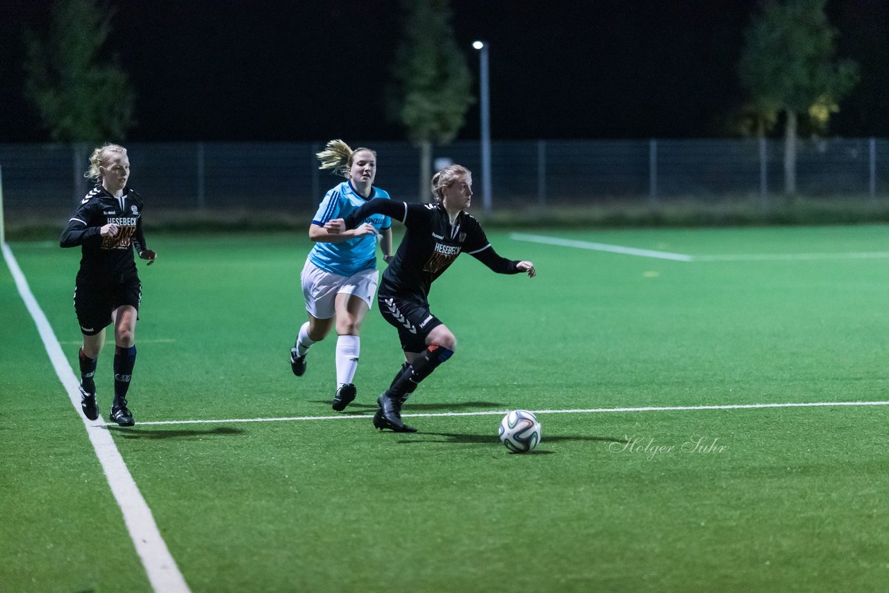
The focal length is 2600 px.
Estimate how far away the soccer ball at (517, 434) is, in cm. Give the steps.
Endpoints: (519, 409), (519, 453)
Real size ≈ 24.4 cm
Apparent size = 453 − 409 = 44 px
Depth = focal length × real size ÷ apparent size = 2600 × 24.4 ÷ 44 = 1441.8 cm
